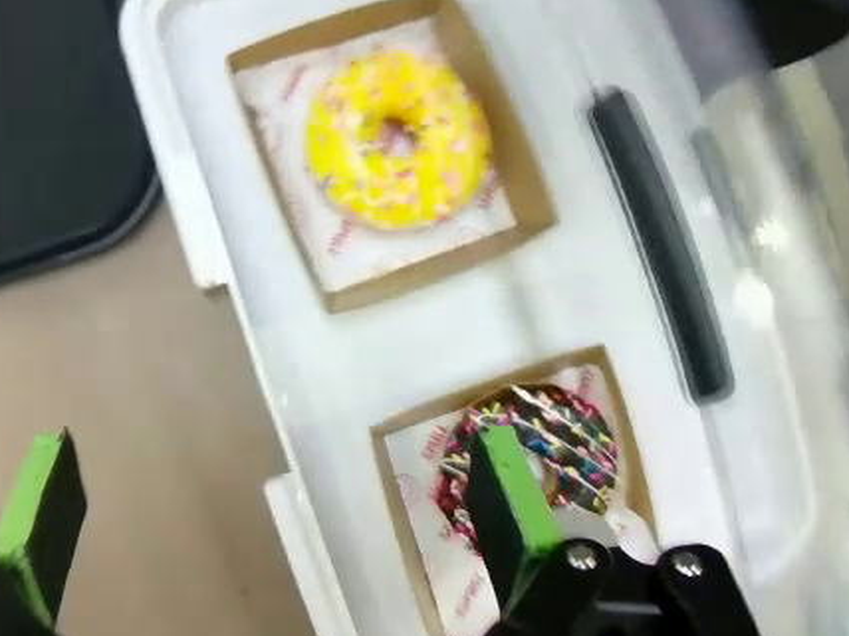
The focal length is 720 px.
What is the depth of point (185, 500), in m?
0.348
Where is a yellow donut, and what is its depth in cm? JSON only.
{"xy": [409, 183], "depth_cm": 34.6}
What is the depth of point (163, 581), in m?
0.339
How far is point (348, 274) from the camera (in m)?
0.369
